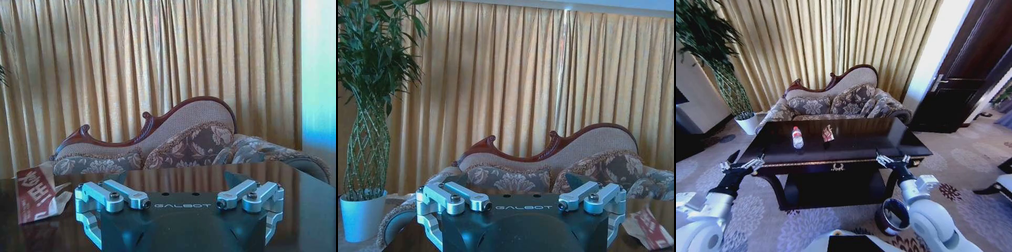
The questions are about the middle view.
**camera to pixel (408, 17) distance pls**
225 centimeters.

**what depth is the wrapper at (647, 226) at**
45 centimeters.

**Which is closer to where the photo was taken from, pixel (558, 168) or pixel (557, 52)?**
Pixel (558, 168).

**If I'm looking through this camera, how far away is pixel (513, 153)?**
241 centimeters.

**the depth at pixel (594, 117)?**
247 centimeters.

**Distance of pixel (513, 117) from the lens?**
240 centimeters.

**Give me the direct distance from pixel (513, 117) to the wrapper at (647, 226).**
199 centimeters.

